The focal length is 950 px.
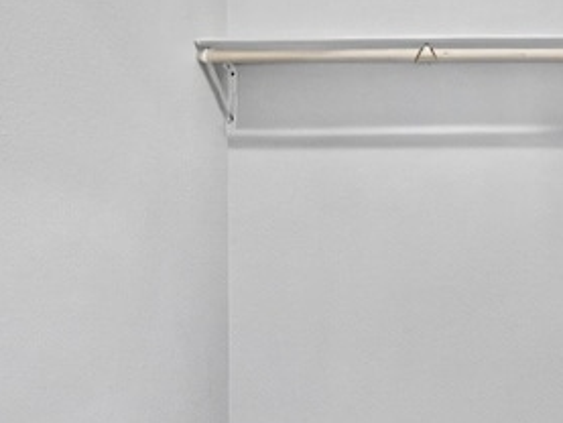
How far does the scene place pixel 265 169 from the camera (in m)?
3.31

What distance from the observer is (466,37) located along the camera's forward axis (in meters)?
2.75

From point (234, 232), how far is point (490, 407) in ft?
3.52

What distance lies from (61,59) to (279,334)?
1.71 m

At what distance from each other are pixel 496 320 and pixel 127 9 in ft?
5.53

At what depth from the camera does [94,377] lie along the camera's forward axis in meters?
1.97

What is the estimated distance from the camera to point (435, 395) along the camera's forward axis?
3.22 metres

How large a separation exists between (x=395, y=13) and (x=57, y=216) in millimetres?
1810

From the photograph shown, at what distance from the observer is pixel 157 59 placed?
2.42m

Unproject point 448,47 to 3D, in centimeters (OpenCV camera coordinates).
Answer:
(53, -52, 296)

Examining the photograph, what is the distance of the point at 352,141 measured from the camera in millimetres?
3264

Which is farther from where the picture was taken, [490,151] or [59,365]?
[490,151]

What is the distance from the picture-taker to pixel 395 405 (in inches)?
128

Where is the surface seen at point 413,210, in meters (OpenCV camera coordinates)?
(0.45, 0.00, 3.23)

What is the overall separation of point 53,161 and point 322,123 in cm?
163

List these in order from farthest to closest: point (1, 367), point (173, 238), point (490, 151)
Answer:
1. point (490, 151)
2. point (173, 238)
3. point (1, 367)

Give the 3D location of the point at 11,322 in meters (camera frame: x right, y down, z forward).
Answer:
(-0.43, 0.18, 1.59)

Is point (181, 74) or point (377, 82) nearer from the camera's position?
point (181, 74)

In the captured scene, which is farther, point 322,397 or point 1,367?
point 322,397

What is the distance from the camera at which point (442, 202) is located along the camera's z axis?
321 cm

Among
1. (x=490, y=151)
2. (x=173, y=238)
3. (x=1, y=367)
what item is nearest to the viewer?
(x=1, y=367)

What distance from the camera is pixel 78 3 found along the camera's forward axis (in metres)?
1.88

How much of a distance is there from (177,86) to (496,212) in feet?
3.94
